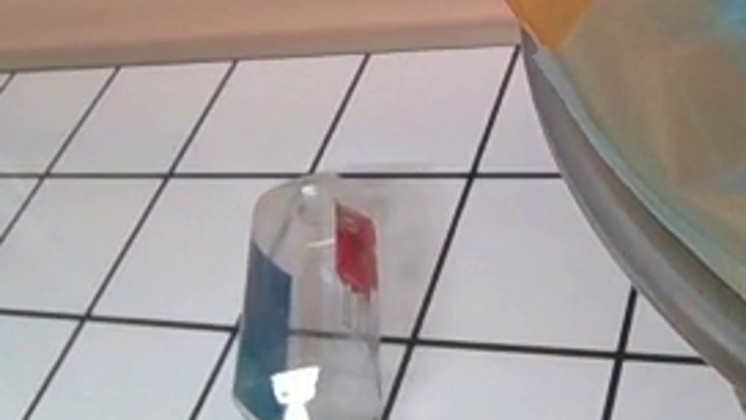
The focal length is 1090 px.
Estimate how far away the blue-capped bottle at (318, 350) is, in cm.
46.8
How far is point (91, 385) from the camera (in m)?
0.54
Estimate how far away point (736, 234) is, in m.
0.11
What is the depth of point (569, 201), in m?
0.53
